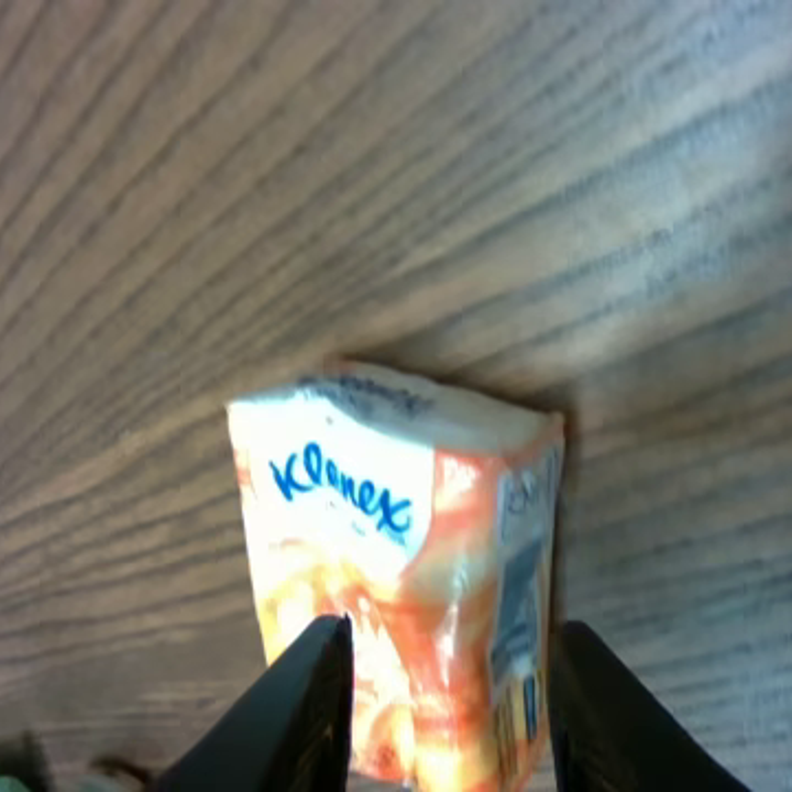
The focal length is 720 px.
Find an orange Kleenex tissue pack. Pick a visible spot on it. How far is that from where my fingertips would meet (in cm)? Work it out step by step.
Where the fingertips would meet: at (454, 655), depth ≈ 9.5 cm
Orange Kleenex tissue pack: at (397, 469), depth ≈ 10.3 cm
Ahead = object depth - fingertip depth = 10.3 - 9.5 = 0.8 cm
Right of the fingertips ≈ -0.8 cm
Down from the fingertips ≈ -2.4 cm
Distance = √(ahead² + right² + down²) = √(0.8² + (-0.8)² + (-2.4)²) = 2.7 cm
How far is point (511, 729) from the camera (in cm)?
12.2
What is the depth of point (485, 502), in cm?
10.2
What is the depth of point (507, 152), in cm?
11.3
